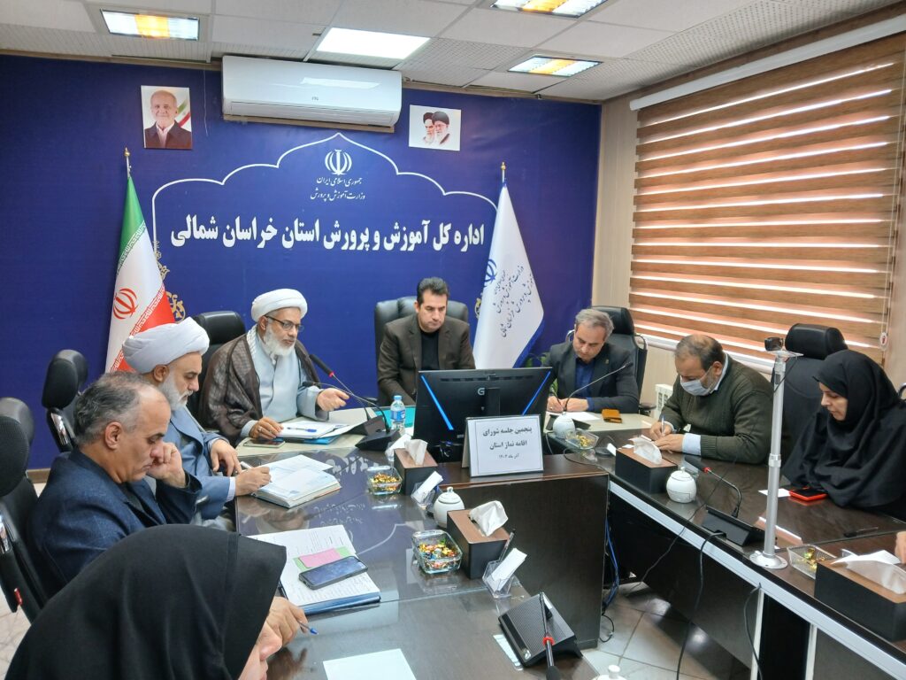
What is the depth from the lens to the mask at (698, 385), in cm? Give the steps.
Edge pixels: (680, 385), (714, 389)
Real span across the view ~ 15.1 cm
Span in pixels = sqrt((714 - 680)**2 + (389 - 385)**2) = 34 px
Focal length ~ 680 px
Depth = focal length * real span / span in pixels = 680 * 15.1 / 34 = 302.0 cm
